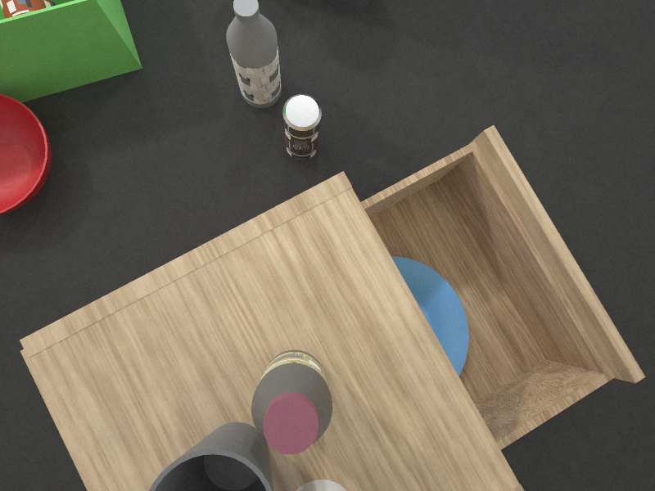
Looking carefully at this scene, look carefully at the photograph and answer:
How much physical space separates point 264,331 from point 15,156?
58.1cm

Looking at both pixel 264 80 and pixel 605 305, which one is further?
pixel 605 305

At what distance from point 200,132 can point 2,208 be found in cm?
31.5

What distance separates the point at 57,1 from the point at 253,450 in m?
0.802

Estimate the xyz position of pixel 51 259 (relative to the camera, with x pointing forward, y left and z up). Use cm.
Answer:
(67.8, 42.7, -2.2)

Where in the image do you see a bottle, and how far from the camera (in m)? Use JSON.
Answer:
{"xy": [292, 403], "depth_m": 0.239}

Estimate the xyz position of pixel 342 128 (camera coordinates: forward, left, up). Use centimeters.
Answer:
(73.4, -2.5, 19.7)

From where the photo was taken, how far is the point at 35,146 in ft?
2.265

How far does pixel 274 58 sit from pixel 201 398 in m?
0.463

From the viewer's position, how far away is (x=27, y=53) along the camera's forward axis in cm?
60.9

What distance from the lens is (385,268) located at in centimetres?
38.5

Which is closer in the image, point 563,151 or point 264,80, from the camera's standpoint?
point 264,80

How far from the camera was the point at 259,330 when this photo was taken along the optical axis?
0.371 m

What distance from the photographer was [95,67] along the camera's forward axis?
68.4 centimetres

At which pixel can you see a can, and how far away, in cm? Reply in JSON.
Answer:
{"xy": [301, 126], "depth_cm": 59.0}

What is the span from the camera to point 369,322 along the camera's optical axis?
378 millimetres

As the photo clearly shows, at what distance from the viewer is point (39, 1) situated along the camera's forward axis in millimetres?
628

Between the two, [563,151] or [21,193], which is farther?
[563,151]

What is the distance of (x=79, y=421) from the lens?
0.354 meters
